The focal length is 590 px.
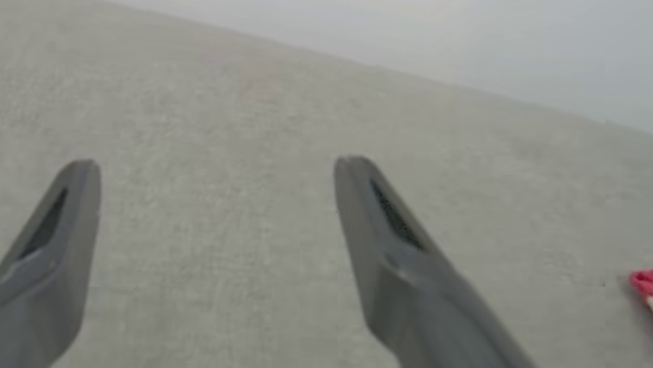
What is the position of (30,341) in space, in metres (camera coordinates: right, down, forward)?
(-0.034, 0.019, 0.067)

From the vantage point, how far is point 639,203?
0.34m

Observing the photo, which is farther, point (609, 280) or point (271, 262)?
point (609, 280)

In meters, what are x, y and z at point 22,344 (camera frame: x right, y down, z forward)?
(-0.035, 0.019, 0.066)

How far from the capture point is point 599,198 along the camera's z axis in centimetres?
32.7

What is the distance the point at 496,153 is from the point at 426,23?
31.7 cm

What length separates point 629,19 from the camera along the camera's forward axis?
0.67m

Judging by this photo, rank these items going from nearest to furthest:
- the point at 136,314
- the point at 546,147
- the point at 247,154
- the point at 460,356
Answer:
the point at 460,356 → the point at 136,314 → the point at 247,154 → the point at 546,147

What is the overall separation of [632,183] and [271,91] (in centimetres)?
20.1

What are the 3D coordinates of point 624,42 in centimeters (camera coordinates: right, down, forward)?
(33.1, -16.1, 69.6)

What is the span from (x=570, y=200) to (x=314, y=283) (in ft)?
0.51

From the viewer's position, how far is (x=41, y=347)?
7.0 centimetres

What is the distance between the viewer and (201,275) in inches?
8.49

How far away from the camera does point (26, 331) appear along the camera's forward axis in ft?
0.22

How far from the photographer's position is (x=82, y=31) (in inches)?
11.86

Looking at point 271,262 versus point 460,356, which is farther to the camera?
point 271,262

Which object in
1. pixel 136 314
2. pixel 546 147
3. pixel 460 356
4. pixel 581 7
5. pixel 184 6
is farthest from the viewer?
pixel 581 7

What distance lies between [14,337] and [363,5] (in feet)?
1.81

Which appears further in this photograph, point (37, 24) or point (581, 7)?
point (581, 7)

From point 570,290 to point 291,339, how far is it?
0.412 feet

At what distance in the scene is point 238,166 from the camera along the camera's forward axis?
26.0cm

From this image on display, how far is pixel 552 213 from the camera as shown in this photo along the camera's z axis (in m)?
0.30

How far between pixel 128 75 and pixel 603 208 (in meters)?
0.25
